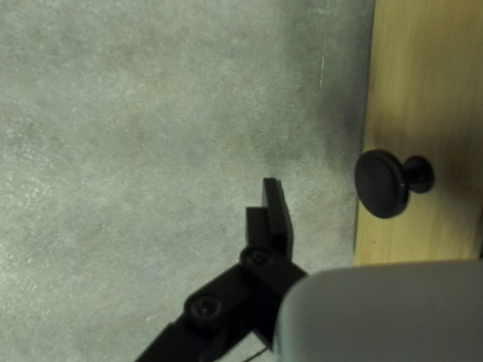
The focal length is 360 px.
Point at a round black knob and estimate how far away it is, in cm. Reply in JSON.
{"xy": [388, 200], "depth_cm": 16.5}
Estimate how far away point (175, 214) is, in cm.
18.0
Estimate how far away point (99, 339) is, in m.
0.190
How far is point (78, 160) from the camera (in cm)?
15.4
